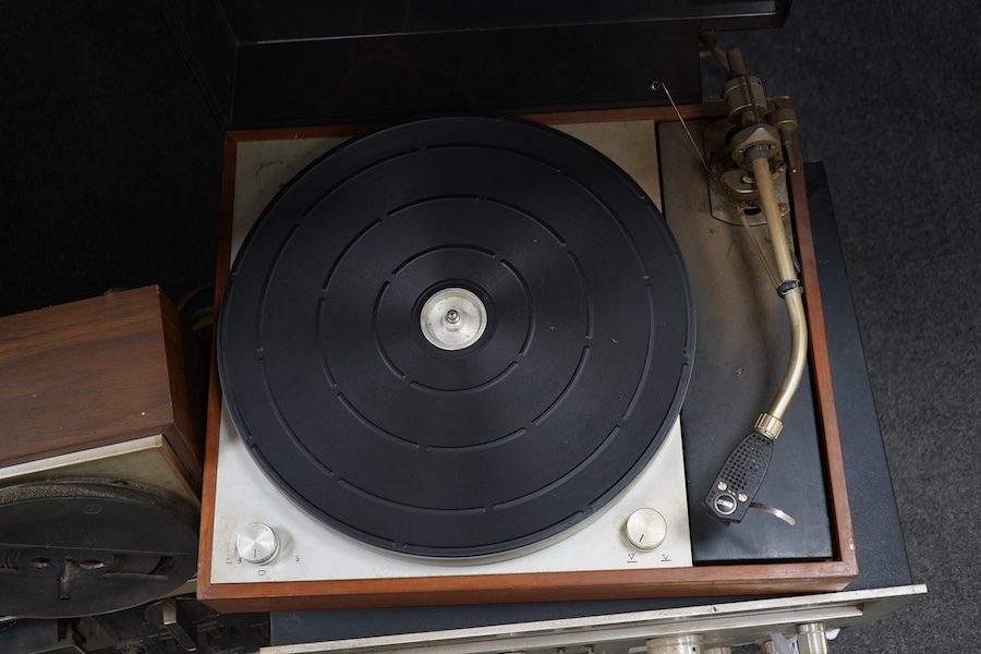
Input: Range to the turntable @ (520,364)? [metres] Roughly is fine.
Output: Maybe 1.12 meters.
Input: how far away is the black turntable platter @ (457,336) from the camera in this shot
[metres] Roughly is fine.
Output: Estimated at 1.14 meters.
Input: Along the viewing direction, how far away is the spot at pixel (402,20)? [metres] Roughly is fine.
Output: It's roughly 1.28 meters from the lens.
Input: What's the spatial distance between the spot at pixel (364,396) and the turntable @ (520,364)? [metres] Roughly is fine.
Output: 0.10 meters
Input: Compute the depth of the spot at pixel (420,543) in camera coordinates. [metres] Roughly is fine.
Output: Roughly 1.09 meters from the viewpoint.
Input: What's the distance to the spot at pixel (601,385) from the camera position? [metres] Roughly is fine.
Output: 1.11 meters from the camera.
Input: Could you work out the distance between the spot at pixel (402,20) and the black turntable platter @ (457,336)? [metres] Roughly is fine.
Output: Straight line: 0.27 meters.
